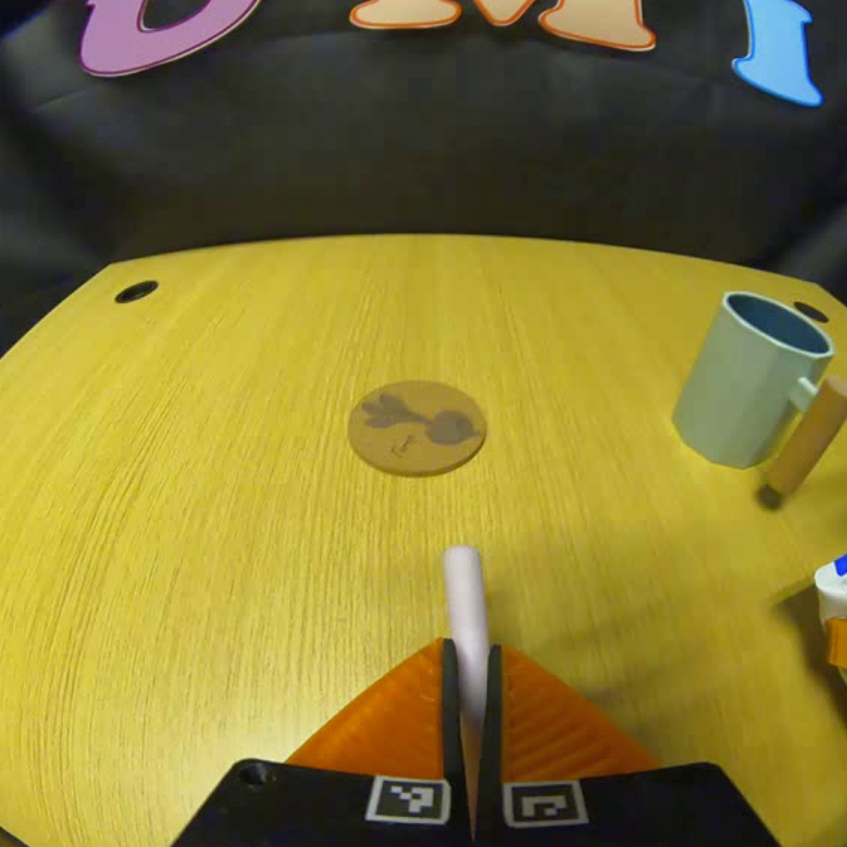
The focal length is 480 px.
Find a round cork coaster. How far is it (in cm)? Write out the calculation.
Location: (416, 423)
Endpoints: (348, 427), (484, 427)
Size in pixels = 484 - 348 = 136 px
Actual size ≈ 7.4 cm
Distance = focal length × actual size / size in pixels = 480 × 7.4 / 136 = 26.1 cm
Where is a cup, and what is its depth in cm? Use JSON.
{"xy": [768, 353], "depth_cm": 18.8}
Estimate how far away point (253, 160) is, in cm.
40.7
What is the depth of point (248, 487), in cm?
22.0
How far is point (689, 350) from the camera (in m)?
0.36
